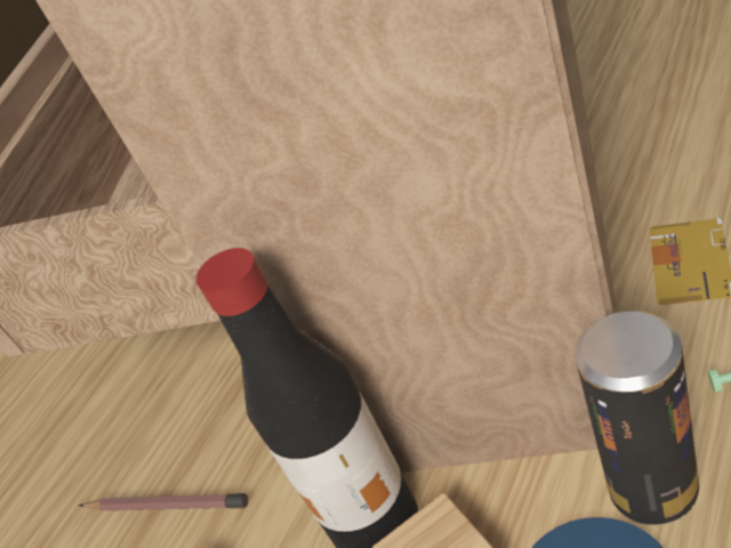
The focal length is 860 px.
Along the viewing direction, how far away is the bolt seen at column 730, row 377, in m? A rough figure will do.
0.54 m from the camera.
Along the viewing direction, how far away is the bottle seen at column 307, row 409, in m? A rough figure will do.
0.45 m from the camera.
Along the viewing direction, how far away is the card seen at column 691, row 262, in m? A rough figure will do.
0.63 m from the camera.
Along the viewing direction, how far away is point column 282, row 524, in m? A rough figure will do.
0.59 m from the camera.
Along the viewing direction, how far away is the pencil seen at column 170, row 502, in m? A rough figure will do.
0.62 m from the camera.
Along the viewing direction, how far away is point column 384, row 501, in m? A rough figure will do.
0.51 m from the camera.
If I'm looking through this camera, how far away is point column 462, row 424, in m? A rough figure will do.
0.54 m.
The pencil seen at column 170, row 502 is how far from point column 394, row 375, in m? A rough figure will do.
My estimate is 0.21 m.
